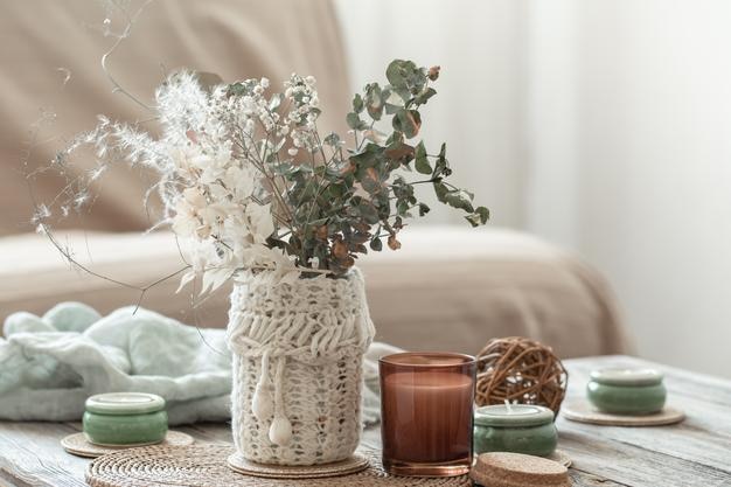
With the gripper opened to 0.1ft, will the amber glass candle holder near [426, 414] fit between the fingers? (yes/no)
No
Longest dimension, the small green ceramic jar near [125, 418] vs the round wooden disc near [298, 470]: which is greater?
The round wooden disc
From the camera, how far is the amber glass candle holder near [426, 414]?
5ft
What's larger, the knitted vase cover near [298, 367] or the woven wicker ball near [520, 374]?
The knitted vase cover
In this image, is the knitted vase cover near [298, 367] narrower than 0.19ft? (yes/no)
No
